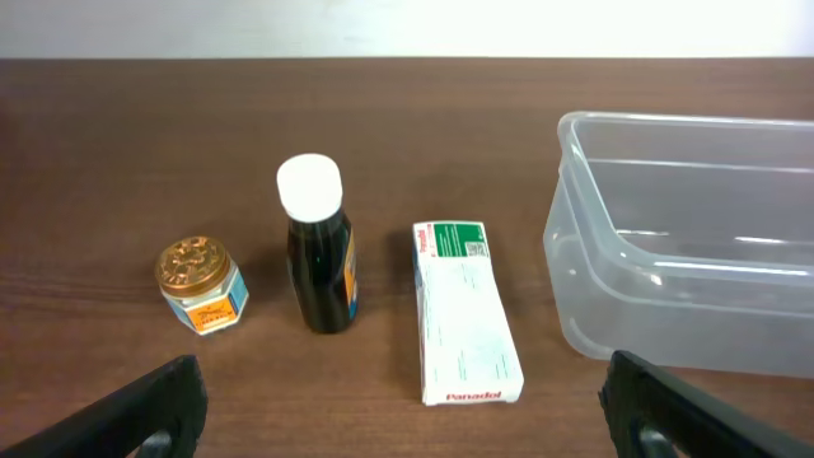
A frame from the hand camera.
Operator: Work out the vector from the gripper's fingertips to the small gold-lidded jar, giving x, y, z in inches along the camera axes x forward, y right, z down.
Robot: 5.3, -4.5, -0.1
